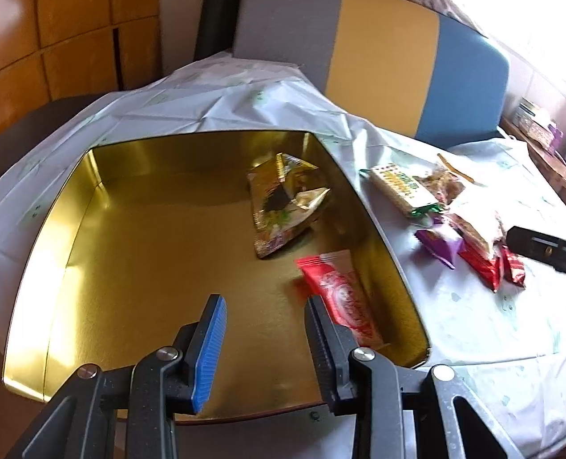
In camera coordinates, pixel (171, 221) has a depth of 10 inches.
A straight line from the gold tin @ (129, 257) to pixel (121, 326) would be 3 inches long.
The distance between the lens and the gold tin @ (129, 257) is 9 inches.
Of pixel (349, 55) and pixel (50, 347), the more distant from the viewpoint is pixel (349, 55).
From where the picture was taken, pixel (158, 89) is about 21 inches away.
